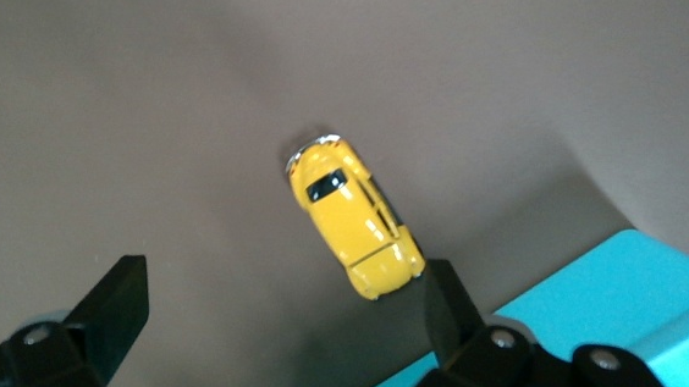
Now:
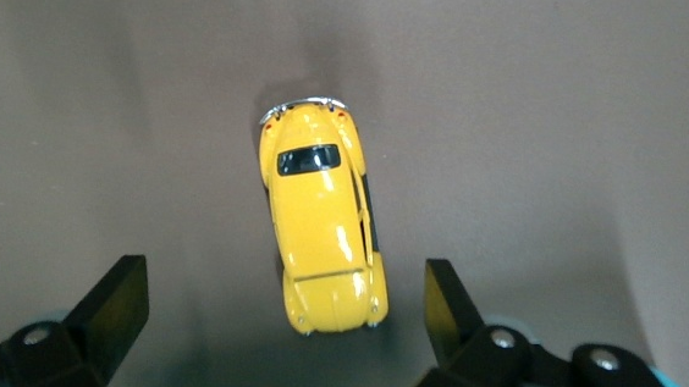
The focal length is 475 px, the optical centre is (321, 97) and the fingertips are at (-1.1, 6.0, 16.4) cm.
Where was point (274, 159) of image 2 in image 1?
[304, 193]
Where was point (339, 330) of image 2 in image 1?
[396, 288]
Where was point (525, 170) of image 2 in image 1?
[484, 128]
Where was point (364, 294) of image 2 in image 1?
[403, 257]
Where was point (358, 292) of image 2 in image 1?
[399, 257]
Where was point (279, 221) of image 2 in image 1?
[324, 232]
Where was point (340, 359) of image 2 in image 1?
[407, 307]
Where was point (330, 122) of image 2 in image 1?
[332, 153]
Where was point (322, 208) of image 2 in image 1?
[349, 212]
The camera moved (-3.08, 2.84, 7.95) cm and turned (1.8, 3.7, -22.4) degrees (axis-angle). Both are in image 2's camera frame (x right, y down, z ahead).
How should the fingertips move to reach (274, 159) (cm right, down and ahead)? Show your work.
In image 1: (304, 193)
Lens distortion: small
With the camera's turn undone = (304, 193) rotated by (-1.8, -3.7, 22.4) degrees = (235, 189)
Parallax in x = 235 - 274 = -39 px
Pixels from centre = 235 - 321 = -86 px
Depth = (focal length * move right - pixels from centre * move ahead) / parallax = (475 * (-3.08) - (-86) * 7.95) / (-39) = (-1463 - (-683.7)) / (-39) = -779.3 / (-39) = 20.0 cm
Right of the camera = (x - centre x) * depth / focal length = (274 - 321) * 20.0 / 475 = -2.0 cm
Down from the camera = (y - centre y) * depth / focal length = (159 - 97) * 20.0 / 475 = 2.6 cm
Offset = (right, down, depth) - fingertips = (-2.0, 2.6, 20.0) - (-1.1, 6.0, 16.4) = (-0.9, -3.4, 3.6) cm
Would closing now pinch that exact spot? no
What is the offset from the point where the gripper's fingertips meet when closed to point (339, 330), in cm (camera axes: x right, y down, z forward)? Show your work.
In image 1: (396, 288)
Lens distortion: small
With the camera's turn undone = (396, 288) rotated by (-1.8, -3.7, 22.4) degrees = (285, 313)
Parallax in x = 285 - 339 = -54 px
Pixels from centre = 285 - 321 = -36 px
Depth = (focal length * move right - pixels from centre * move ahead) / parallax = (475 * (-3.08) - (-36) * 7.95) / (-54) = (-1463 - (-286.2)) / (-54) = -1176.8 / (-54) = 21.8 cm
Right of the camera: about 0.8 cm
Down from the camera: about 10.8 cm
Offset = (right, down, depth) - fingertips = (0.8, 10.8, 21.8) - (-1.1, 6.0, 16.4) = (1.9, 4.8, 5.4) cm
Would closing now pinch that exact spot? no
